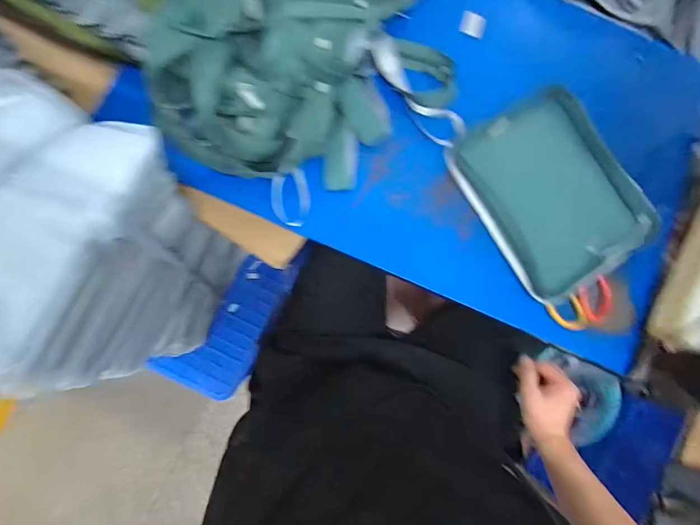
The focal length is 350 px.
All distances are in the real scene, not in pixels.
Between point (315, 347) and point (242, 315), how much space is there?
36.0cm

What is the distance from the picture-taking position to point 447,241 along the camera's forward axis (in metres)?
0.548

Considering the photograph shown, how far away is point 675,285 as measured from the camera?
0.538 m

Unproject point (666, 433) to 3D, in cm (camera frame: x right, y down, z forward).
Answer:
(72.5, 39.2, 80.4)

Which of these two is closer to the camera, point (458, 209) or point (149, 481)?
point (458, 209)

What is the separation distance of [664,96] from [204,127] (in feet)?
2.580

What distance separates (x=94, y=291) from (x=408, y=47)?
1.845 feet

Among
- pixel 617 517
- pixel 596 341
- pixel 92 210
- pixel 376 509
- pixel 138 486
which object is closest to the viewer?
pixel 376 509

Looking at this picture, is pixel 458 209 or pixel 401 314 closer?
pixel 458 209

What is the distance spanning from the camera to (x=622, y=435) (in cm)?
90.4

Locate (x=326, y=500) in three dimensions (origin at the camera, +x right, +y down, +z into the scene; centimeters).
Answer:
(-1.6, 16.8, 24.8)

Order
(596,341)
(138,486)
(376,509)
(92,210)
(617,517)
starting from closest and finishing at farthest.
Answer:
(376,509) → (92,210) → (617,517) → (596,341) → (138,486)

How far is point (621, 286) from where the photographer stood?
54.4 centimetres

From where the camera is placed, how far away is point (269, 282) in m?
0.833

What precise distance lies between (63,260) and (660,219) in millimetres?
800

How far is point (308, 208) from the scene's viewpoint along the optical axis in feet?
1.770

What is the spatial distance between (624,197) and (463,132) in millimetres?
265

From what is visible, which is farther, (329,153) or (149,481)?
(149,481)

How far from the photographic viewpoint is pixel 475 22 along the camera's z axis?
57.9 centimetres

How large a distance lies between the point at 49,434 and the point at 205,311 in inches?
38.75

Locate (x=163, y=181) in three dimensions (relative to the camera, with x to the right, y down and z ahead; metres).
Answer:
(-0.234, -0.102, 0.440)

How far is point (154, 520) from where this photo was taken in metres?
1.092

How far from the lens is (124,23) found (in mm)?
427
